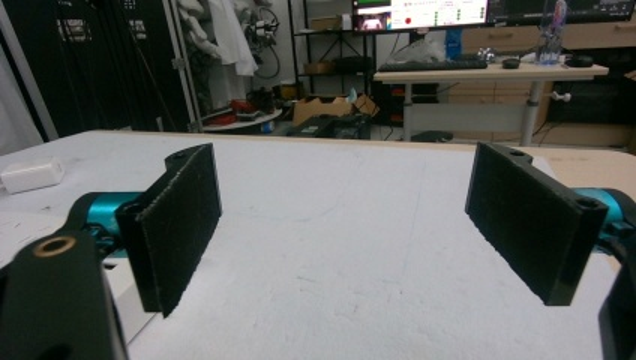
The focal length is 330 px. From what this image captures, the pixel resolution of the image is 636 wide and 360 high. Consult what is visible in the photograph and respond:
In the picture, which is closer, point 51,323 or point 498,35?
point 51,323

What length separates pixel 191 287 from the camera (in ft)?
0.70

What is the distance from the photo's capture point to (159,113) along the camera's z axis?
1639mm

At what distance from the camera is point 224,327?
0.597 ft

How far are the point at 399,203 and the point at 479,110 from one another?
167.1cm

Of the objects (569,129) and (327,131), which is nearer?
(327,131)

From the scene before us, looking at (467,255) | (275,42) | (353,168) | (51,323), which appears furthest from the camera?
(275,42)

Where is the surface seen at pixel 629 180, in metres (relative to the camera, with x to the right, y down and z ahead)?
(0.317, 0.002, 0.330)

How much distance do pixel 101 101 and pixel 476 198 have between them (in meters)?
1.56

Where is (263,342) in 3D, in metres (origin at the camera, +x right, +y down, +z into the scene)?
(-0.029, 0.086, 0.171)

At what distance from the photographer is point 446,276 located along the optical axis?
0.674 feet

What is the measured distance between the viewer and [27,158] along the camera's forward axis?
51.8cm

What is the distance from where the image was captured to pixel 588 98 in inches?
79.41

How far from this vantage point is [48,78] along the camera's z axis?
153.3 centimetres

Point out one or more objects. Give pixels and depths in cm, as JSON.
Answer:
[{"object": "charger", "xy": [32, 174], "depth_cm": 39.0}]

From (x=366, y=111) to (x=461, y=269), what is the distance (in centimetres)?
261.5

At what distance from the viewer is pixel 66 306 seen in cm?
4.8

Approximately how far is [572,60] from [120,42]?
182.8cm
